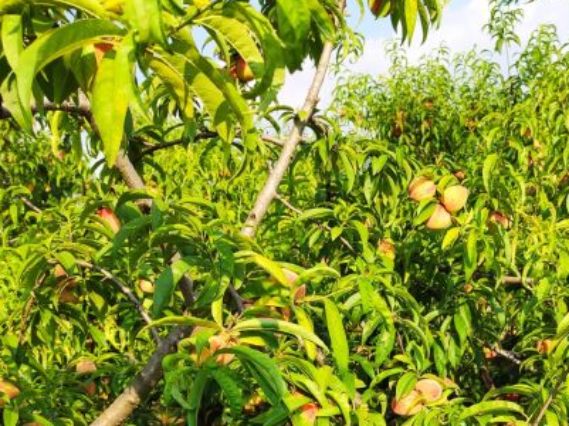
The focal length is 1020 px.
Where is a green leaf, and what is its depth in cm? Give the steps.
Pixel: (112, 98)
Edge pixels: (109, 166), (122, 41)
Apparent span = √((122 - 109)² + (166 - 41)²) = 126 px
Physical span ≈ 11.1 cm
Distance = focal length · physical span / apparent span = 1020 · 11.1 / 126 = 89.9 cm
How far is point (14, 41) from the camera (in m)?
0.901
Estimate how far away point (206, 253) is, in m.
1.327
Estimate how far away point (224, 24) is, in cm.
97.1
